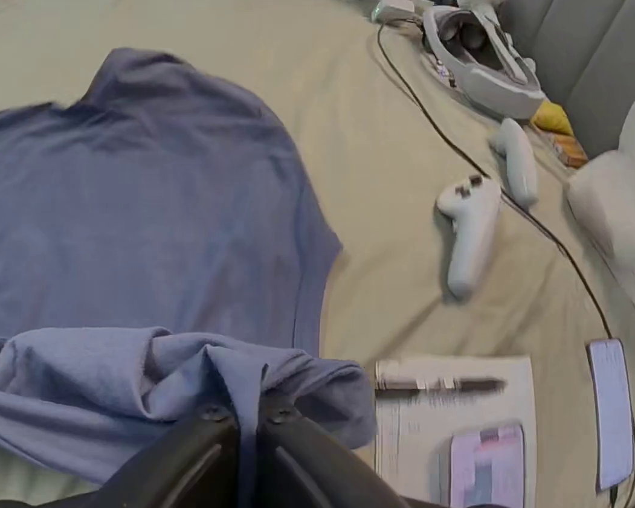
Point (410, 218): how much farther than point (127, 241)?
8.1 cm.
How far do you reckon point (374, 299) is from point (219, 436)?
20.6 cm.
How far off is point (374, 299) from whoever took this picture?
27.1 cm.
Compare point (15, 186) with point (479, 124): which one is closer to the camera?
Point (15, 186).
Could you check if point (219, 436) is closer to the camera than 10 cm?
Yes.
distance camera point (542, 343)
29.0 cm.
